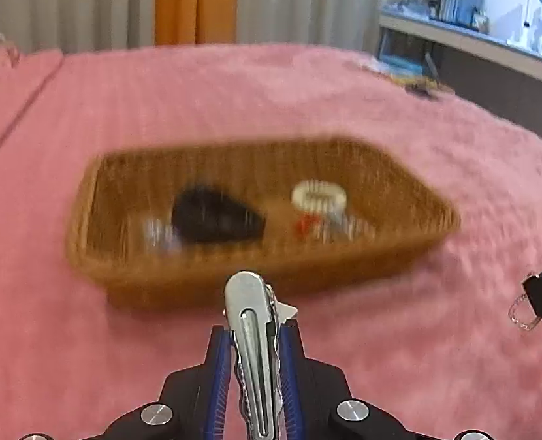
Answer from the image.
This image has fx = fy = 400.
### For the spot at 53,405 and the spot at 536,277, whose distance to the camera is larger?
spot at 53,405

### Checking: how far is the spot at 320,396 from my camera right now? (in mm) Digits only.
86

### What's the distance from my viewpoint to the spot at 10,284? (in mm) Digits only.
270

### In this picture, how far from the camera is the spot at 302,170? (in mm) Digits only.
411

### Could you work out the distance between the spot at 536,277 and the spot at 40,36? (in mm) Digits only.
2084

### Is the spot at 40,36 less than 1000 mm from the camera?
no

